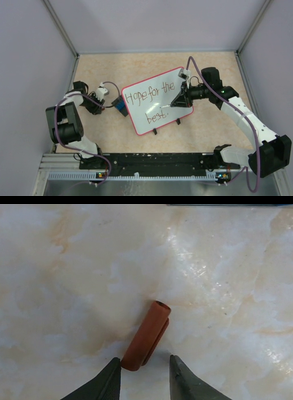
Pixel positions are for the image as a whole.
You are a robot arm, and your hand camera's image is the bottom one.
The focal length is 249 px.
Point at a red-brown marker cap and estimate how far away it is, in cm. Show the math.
Pixel: (146, 336)
Endpoints: (129, 370), (165, 304)
Size in the image = √((165 − 129)² + (370 − 304)²) = 75 px
Actual size ≈ 4.6 cm
Depth = focal length × actual size / size in the image = 249 × 4.6 / 75 = 15.3 cm
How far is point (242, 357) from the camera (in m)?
0.154
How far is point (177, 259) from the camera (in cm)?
12.9
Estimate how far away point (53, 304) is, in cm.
13.6
